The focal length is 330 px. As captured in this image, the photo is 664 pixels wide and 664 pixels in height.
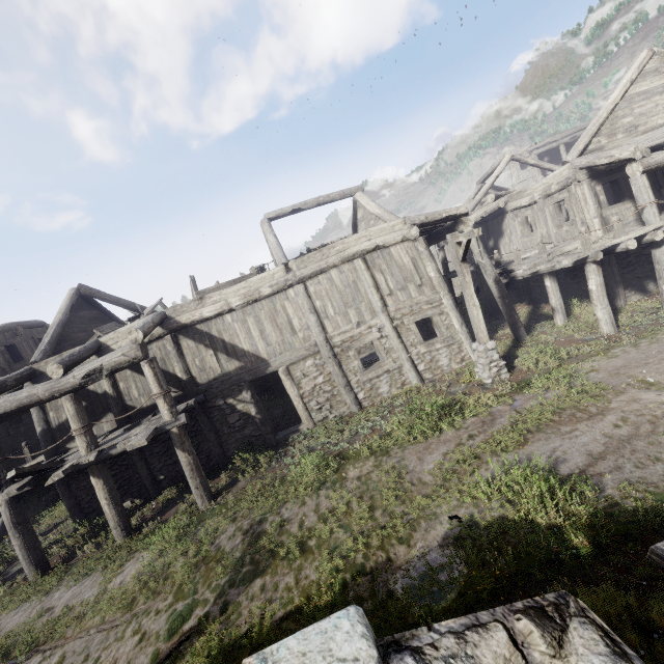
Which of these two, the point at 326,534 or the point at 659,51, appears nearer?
the point at 326,534

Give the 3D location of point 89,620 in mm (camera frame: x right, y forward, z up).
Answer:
(-4851, 6648, -5786)

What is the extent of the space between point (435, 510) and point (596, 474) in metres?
2.77

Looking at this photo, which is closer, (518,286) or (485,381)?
(485,381)

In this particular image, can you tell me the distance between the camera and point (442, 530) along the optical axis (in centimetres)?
565

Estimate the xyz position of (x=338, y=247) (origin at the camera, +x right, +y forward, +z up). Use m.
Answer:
(0.24, 11.92, 3.04)

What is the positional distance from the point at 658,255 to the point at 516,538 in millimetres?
11290

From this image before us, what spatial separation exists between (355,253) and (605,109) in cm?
1152

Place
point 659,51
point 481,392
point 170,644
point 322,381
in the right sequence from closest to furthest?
point 170,644
point 481,392
point 322,381
point 659,51

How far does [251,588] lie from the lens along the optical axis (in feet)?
19.5

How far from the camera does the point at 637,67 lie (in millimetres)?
12844

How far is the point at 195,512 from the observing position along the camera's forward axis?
929cm

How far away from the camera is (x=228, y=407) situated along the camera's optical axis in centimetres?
1160

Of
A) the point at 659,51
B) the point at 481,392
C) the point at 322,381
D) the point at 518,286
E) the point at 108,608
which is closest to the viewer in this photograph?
the point at 108,608

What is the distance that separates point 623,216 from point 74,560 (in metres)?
22.0

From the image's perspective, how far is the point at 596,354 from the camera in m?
9.93

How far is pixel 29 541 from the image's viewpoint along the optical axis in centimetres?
890

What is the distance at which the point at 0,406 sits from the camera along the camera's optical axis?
28.7ft

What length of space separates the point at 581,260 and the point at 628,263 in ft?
13.2

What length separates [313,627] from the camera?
4.18 ft

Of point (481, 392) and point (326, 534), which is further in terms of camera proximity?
point (481, 392)

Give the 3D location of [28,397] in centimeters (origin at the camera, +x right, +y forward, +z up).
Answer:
(-804, 880, -175)

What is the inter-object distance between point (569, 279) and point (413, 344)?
28.1 feet
